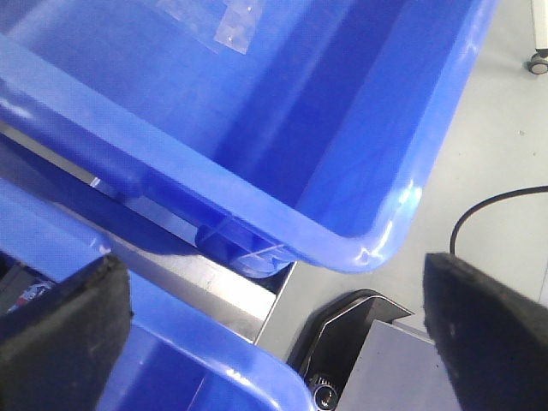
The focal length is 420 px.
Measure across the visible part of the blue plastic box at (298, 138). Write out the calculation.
Real size ≈ 18.0 cm
Endpoints: (35, 138), (443, 138)
Size in the image = 443 - 35 = 408 px
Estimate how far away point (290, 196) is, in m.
0.333
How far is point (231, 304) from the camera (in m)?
0.287
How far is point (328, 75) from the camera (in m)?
0.372
